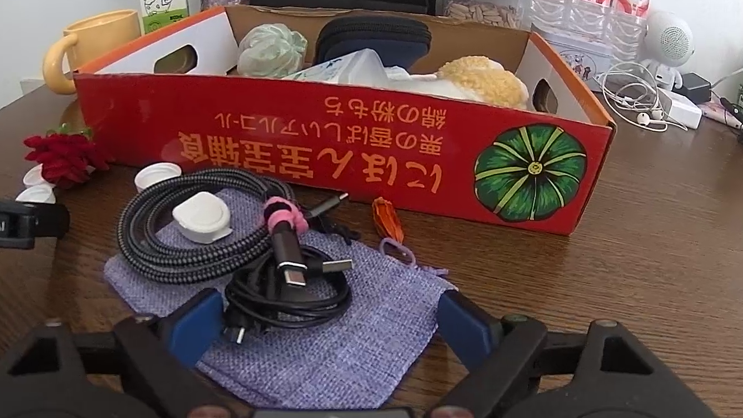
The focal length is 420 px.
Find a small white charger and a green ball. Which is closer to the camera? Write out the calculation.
Small white charger: at (202, 222), depth ≈ 19.4 cm
Green ball: at (271, 53), depth ≈ 36.9 cm
Comparison: 19.4 < 36.9
Closer to the camera: small white charger
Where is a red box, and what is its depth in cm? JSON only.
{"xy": [332, 153], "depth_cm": 21.6}
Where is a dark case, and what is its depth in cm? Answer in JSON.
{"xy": [377, 39], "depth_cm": 23.2}
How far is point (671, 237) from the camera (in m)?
0.21
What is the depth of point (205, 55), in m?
0.38
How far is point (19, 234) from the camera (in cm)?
14.9
